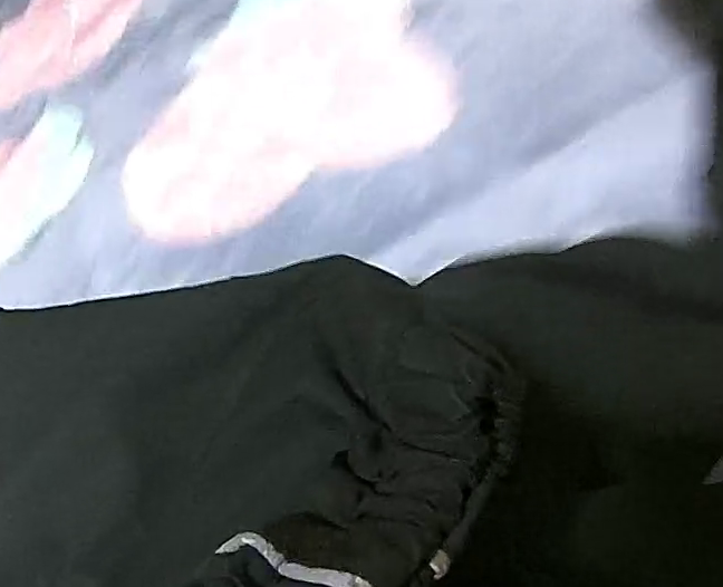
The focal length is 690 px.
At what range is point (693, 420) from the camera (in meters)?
0.19

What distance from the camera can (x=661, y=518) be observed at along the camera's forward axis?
6.84 inches

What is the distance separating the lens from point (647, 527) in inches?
6.85

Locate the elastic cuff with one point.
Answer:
(408, 464)

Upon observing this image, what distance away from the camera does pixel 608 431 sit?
0.20m

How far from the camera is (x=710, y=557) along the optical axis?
163mm

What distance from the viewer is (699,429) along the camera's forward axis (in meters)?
0.18

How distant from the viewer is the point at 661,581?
165mm

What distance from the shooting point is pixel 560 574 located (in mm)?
180
